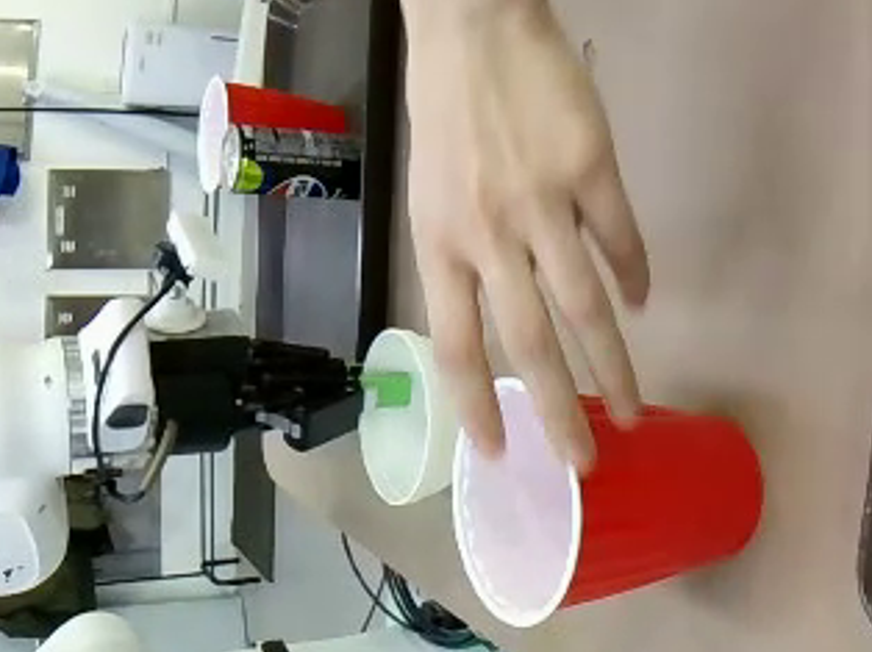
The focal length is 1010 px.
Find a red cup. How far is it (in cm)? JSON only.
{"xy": [670, 503], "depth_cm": 37.9}
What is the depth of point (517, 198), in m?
0.327
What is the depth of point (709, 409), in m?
0.438
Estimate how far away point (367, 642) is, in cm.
98.0
